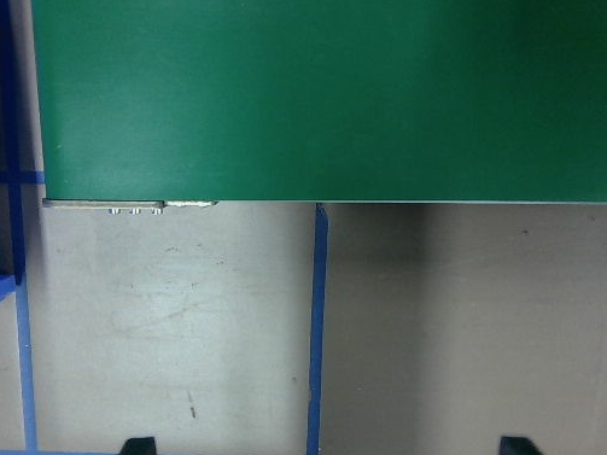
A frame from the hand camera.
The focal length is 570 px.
Of the spot at (468, 111) and the spot at (308, 226), the more distant from the viewpoint is the spot at (308, 226).
In the depth comparison of the spot at (437, 38) and the spot at (342, 245), the closer one is the spot at (437, 38).
A straight line from the spot at (308, 226) to the spot at (51, 450) would be 30.3 cm long.
The distance from the camera to the spot at (51, 450) is 48.8 cm.
Going straight from the spot at (170, 9) to the spot at (437, 38) covers 16.9 cm.
